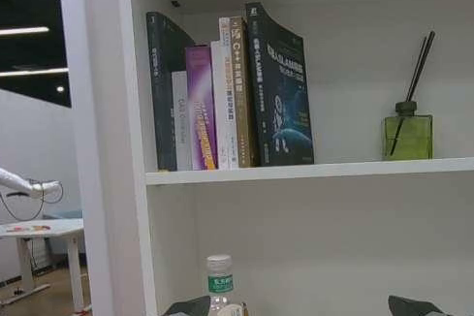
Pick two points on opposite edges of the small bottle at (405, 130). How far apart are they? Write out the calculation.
Physical span ≈ 9.1 cm
Edges: (384, 130), (431, 130)
Span in pixels = 431 − 384 = 47 px
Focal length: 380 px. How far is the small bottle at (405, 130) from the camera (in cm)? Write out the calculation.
Depth = focal length × physical span / span in pixels = 380 × 9.1 / 47 = 73.6 cm
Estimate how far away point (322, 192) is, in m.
0.808
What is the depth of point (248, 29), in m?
0.602
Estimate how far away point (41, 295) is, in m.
3.838
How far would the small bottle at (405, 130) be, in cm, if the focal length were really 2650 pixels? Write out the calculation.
Depth = focal length × physical span / span in pixels = 2650 × 9.1 / 47 = 513.1 cm
